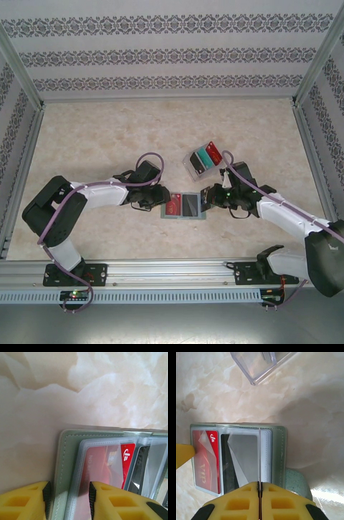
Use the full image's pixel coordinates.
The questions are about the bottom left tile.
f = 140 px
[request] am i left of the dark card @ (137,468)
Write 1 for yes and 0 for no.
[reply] 1
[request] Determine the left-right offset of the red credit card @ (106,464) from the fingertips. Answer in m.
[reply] right: 0.027 meters
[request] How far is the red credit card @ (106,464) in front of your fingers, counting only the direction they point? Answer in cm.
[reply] 1.6 centimeters
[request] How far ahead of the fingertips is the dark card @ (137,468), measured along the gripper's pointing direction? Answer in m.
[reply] 0.038 meters
